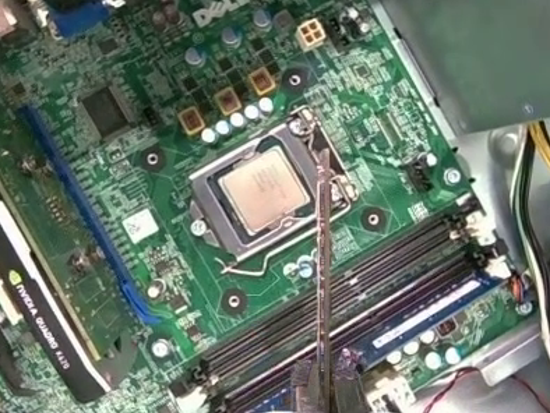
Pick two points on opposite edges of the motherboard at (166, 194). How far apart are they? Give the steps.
Real size ≈ 18.7 cm
Edge pixels: (95, 27), (259, 409)
Size in pixels = √((259 - 95)² + (409 - 27)²) = 416 px
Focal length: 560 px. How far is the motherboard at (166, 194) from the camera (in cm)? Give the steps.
Depth = focal length × real size / size in pixels = 560 × 18.7 / 416 = 25.2 cm
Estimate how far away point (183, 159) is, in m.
0.254
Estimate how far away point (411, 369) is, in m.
0.258
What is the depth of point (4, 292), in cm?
23.0
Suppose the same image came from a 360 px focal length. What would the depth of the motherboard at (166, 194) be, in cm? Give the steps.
Depth = focal length × real size / size in pixels = 360 × 18.7 / 416 = 16.2 cm
